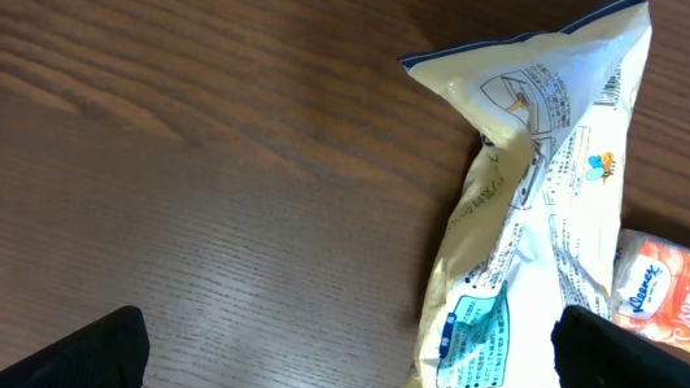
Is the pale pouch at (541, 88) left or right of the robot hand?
right
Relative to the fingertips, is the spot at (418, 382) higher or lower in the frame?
lower
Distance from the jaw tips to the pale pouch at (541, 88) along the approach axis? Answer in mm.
97 millimetres
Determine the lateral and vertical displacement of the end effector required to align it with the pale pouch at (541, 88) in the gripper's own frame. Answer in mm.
right: 79 millimetres, up: 32 millimetres
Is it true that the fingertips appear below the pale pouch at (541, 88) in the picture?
yes
